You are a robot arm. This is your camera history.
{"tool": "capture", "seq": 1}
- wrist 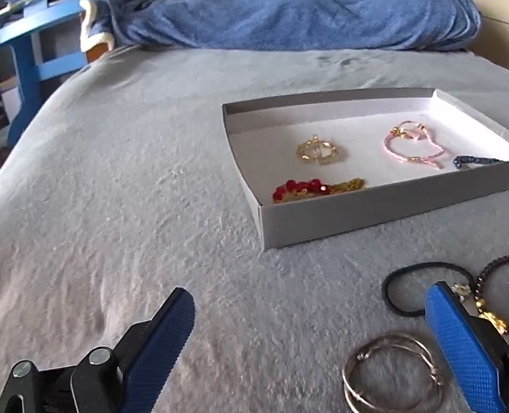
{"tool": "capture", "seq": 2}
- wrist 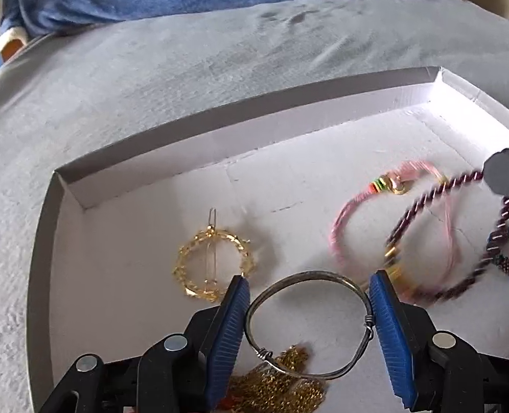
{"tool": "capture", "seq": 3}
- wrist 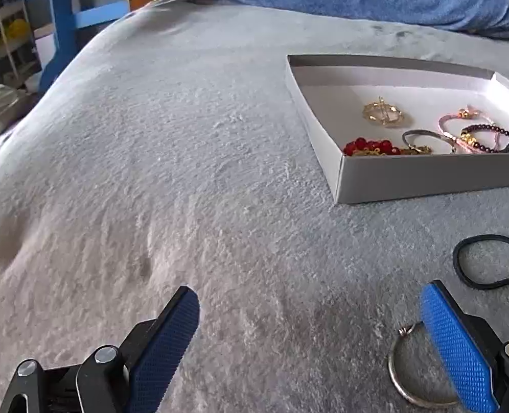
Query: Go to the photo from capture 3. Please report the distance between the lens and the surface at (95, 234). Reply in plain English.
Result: The depth of the surface at (95, 234) is 17.8cm.
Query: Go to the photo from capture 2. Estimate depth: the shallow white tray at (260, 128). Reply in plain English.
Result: Looking through the camera, the shallow white tray at (260, 128) is about 19.4cm away.
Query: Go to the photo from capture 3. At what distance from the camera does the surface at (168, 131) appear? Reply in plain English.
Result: The camera depth at the surface at (168, 131) is 25.8cm.
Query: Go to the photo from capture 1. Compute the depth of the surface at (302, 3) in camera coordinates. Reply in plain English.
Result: The surface at (302, 3) sits 84.0cm from the camera.
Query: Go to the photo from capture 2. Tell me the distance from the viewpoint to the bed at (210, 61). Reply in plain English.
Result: Measured from the camera, the bed at (210, 61) is 33.6cm away.
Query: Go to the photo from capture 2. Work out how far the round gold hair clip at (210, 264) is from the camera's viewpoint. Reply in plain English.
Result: The picture puts the round gold hair clip at (210, 264) at a depth of 15.0cm.
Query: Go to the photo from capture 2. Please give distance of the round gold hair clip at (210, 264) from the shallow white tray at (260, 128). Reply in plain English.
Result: Between the round gold hair clip at (210, 264) and the shallow white tray at (260, 128), the distance is 9.2cm.
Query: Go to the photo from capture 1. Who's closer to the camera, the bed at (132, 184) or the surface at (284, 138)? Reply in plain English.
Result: Of the bed at (132, 184) and the surface at (284, 138), nearest the camera position is the bed at (132, 184).
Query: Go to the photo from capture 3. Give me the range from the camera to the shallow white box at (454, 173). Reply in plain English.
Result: The camera sees the shallow white box at (454, 173) at a depth of 17.2cm.
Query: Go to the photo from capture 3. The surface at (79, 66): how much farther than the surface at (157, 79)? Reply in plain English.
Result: The depth offset of the surface at (79, 66) relative to the surface at (157, 79) is 6.4cm.
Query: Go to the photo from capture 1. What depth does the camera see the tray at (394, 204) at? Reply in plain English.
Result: The distance between the lens and the tray at (394, 204) is 20.0cm.
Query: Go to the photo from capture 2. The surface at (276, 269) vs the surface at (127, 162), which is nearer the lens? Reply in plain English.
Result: Of the surface at (276, 269) and the surface at (127, 162), nearest the camera position is the surface at (276, 269).
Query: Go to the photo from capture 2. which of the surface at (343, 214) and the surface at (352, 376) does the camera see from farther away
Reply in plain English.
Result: Measured from the camera, the farther of the surface at (343, 214) and the surface at (352, 376) is the surface at (343, 214).
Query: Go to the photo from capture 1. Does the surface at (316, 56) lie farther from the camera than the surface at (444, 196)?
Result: Yes
